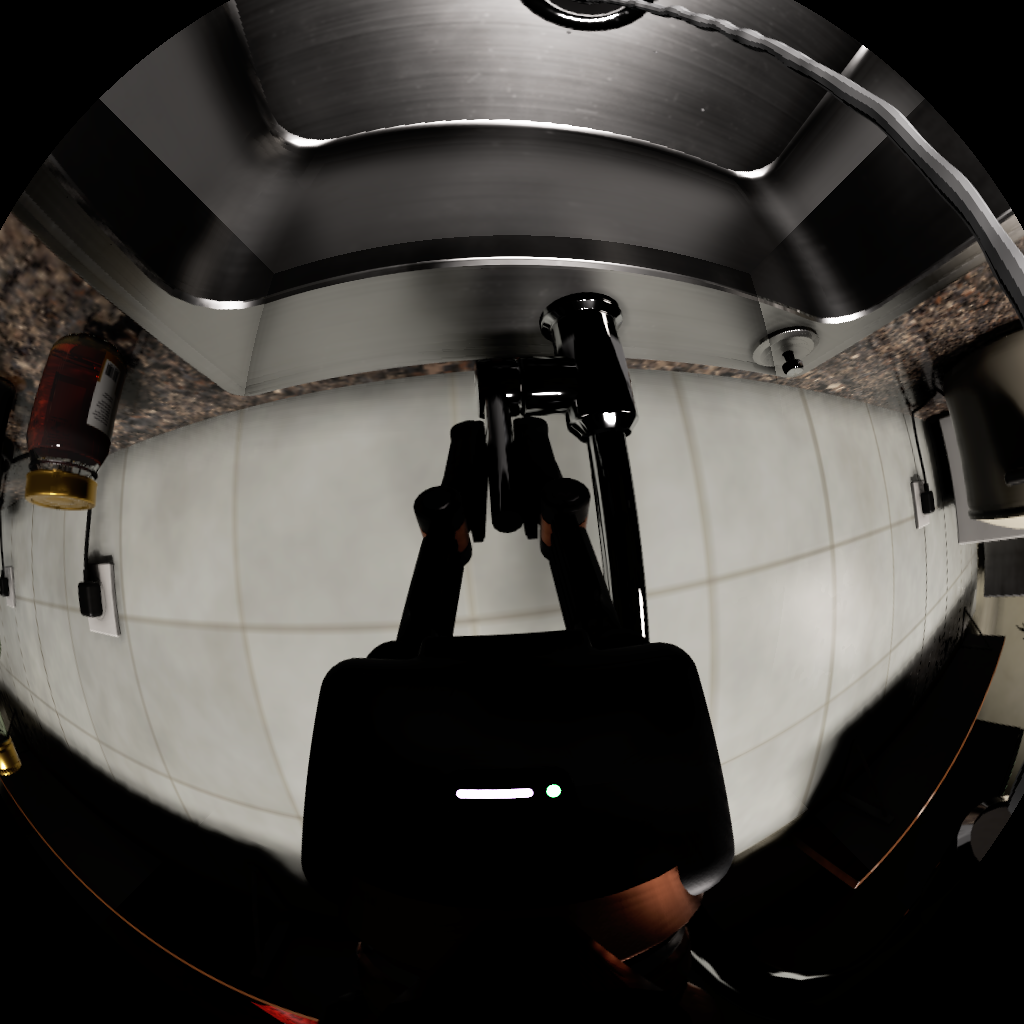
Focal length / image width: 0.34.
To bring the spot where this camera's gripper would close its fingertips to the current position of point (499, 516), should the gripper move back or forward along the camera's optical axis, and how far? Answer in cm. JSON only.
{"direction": "back", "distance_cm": 2.6}

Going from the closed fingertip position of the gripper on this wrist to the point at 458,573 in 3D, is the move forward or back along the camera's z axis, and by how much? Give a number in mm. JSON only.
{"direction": "back", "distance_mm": 28}

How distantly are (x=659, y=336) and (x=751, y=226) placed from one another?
0.143m

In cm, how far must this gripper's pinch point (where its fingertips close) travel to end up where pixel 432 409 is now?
15.1

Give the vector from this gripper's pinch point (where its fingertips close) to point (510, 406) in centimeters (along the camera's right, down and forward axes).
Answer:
(0.3, -3.7, 4.4)

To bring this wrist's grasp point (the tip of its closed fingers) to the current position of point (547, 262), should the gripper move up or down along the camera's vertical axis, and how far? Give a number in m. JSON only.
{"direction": "up", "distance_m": 0.110}

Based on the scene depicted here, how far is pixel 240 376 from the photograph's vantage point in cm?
19.0

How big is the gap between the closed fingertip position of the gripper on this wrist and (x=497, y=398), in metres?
0.046

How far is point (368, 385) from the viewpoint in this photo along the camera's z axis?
0.259m

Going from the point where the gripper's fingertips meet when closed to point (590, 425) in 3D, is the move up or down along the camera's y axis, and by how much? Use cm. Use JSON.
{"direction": "up", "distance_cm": 2.7}

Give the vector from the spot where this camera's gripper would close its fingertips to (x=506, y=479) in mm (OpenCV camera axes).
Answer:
(2, 7, -16)

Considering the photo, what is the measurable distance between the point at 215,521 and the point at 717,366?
0.467 meters

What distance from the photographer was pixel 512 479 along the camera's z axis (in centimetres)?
12.0

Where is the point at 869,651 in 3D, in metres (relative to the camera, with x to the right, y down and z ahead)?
(0.499, 0.195, 0.280)

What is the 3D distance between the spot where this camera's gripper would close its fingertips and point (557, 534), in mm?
50

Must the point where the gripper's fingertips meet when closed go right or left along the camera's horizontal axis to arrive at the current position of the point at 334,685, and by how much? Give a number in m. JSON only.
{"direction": "left", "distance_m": 0.027}

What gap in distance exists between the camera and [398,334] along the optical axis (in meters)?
0.195

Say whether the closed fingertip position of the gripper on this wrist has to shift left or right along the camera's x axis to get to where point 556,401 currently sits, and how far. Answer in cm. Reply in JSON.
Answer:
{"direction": "right", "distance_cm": 2.8}

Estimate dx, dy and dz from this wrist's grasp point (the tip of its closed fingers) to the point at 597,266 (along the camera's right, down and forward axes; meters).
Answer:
(0.049, -0.112, 0.017)

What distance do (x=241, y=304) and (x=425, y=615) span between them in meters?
0.194
